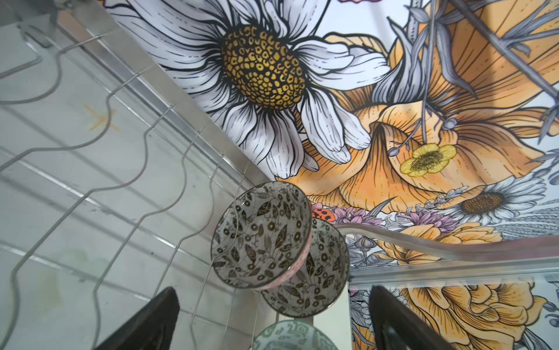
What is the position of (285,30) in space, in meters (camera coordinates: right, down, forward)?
(0.012, -0.148, 0.200)

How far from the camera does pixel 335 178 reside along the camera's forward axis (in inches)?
13.19

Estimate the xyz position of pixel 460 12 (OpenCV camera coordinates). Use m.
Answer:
(0.164, -0.142, 0.173)

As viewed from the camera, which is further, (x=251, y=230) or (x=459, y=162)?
(x=459, y=162)

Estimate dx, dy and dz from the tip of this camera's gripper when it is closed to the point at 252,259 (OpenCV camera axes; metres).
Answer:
(-0.025, 0.032, 0.140)

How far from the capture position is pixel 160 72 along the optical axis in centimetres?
21.1

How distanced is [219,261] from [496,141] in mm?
364

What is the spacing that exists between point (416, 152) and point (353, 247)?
296 millimetres

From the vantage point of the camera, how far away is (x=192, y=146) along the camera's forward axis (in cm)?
23.9

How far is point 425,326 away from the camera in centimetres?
6.7

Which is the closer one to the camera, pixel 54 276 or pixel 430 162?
pixel 54 276

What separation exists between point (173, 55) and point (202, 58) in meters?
0.037

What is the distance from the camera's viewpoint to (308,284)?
0.265 meters

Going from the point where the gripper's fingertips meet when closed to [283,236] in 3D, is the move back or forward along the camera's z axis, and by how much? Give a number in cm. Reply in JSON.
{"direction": "forward", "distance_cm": 14.7}

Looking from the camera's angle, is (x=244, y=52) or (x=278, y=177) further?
(x=278, y=177)

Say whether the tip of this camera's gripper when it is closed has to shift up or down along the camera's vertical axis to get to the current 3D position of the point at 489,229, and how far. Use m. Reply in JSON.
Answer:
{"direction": "down", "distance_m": 0.026}

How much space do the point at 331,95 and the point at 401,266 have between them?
1.616ft

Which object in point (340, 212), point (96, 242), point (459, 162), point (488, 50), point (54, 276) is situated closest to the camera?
point (54, 276)

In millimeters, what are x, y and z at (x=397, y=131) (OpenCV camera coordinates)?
(163, -66, 258)

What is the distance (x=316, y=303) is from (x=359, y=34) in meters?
0.268

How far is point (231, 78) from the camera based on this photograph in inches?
9.58

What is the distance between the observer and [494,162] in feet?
0.876

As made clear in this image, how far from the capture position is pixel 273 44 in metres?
0.210

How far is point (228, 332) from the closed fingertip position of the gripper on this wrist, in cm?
14.1

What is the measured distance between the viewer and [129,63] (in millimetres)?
196

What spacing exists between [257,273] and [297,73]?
0.713 feet

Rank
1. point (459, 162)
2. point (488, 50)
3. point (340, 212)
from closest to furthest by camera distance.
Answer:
point (488, 50), point (459, 162), point (340, 212)
